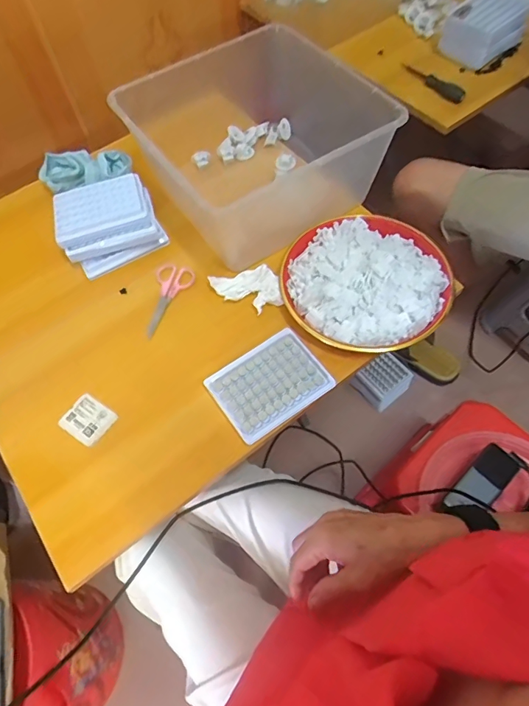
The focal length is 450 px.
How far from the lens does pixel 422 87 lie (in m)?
0.81

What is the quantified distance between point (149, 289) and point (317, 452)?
59.6 centimetres

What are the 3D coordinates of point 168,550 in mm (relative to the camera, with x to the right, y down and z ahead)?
(-119, 244, 558)

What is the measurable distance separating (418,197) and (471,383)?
52.7cm

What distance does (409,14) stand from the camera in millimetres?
820

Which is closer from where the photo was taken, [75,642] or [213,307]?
[213,307]

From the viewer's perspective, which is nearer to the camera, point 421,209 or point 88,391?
point 88,391

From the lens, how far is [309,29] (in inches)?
37.15

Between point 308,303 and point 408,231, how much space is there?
18.5 centimetres

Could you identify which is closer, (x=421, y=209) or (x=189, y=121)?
(x=421, y=209)

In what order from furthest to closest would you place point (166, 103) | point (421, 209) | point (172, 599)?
point (166, 103), point (421, 209), point (172, 599)

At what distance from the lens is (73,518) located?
0.51 metres

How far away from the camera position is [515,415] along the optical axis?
44.19 inches

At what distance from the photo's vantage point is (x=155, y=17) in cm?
88.6

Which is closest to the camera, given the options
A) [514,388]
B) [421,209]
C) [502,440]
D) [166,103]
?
[502,440]

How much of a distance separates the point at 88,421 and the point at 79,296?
18.9cm

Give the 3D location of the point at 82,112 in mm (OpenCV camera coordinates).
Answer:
(-369, -489, 918)

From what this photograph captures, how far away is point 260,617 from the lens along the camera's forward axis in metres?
0.55

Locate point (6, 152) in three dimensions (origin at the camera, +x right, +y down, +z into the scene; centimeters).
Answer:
(-51.1, -39.7, 89.3)

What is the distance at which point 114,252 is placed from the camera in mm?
645

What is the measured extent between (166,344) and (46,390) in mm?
158

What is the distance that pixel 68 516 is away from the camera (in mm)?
504

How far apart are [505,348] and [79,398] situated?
1.06 m
